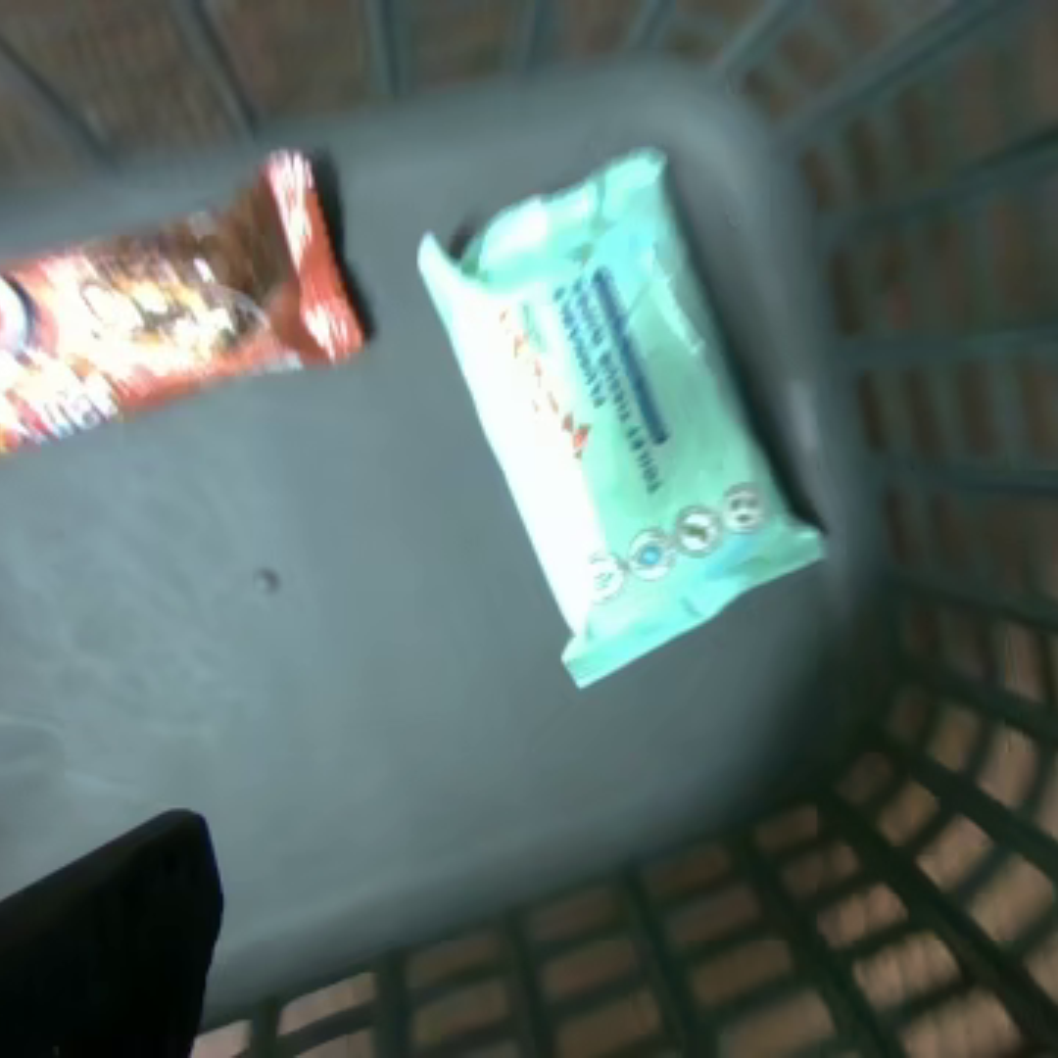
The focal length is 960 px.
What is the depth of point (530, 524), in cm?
26.7
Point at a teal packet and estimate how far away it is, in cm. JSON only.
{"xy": [665, 530], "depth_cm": 26.9}
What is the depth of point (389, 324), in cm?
26.7
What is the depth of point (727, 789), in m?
0.30
